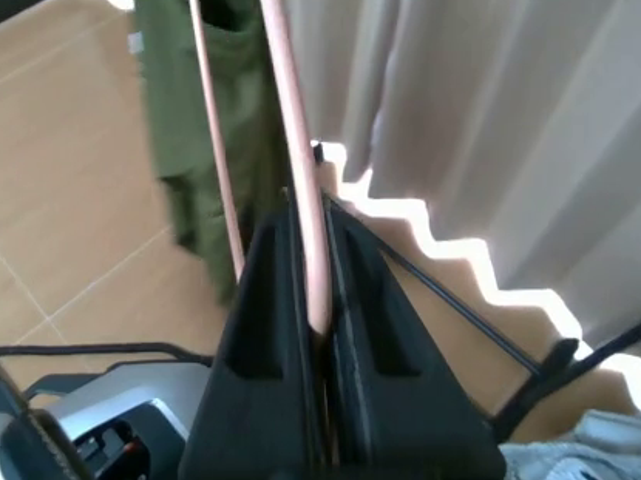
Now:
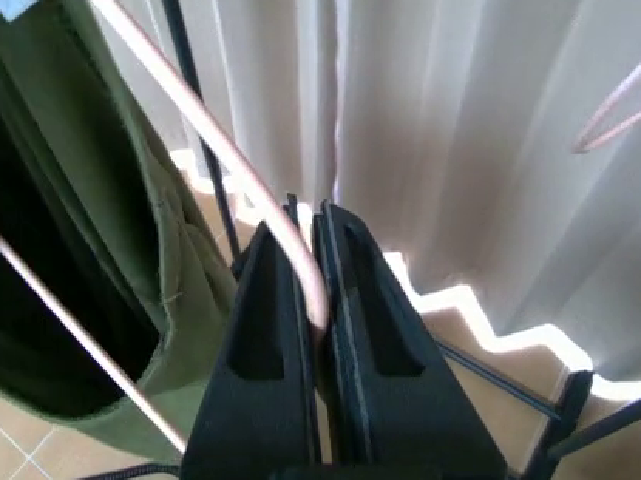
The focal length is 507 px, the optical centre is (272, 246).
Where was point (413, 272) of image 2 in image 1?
[434, 221]
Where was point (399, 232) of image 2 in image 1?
[425, 183]
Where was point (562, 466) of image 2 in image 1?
[532, 415]
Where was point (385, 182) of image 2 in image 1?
[424, 122]
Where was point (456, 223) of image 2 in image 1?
[483, 172]
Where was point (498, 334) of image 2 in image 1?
[500, 287]
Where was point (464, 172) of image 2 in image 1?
[501, 118]
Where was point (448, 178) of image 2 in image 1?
[485, 124]
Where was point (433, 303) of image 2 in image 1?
[447, 251]
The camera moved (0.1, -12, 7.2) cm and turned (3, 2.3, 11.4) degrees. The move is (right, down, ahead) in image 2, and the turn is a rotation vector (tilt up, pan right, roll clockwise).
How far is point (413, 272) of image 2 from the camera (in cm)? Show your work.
In image 1: (434, 221)
Lens distortion: small
Corrected for the turn = (434, 221) rotated by (-3, -2.3, -11.4) degrees = (406, 218)
Disparity in y = 218 - 272 = -54 px
Pixels from centre = 218 - 246 = -28 px
Depth = (focal length * move down - pixels from centre * move ahead) / disparity = (507 * (-12) - (-28) * 7.2) / (-54) = (-6084 - (-201.6)) / (-54) = -5882.4 / (-54) = 108.9 cm
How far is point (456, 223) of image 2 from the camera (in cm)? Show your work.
In image 1: (483, 172)
Lens distortion: small
Corrected for the turn = (483, 172) rotated by (-3, -2.3, -11.4) degrees = (442, 162)
Disparity in y = 162 - 223 = -61 px
Pixels from centre = 162 - 246 = -84 px
Depth = (focal length * move down - pixels from centre * move ahead) / disparity = (507 * (-12) - (-84) * 7.2) / (-61) = (-6084 - (-604.8)) / (-61) = -5479.2 / (-61) = 89.8 cm
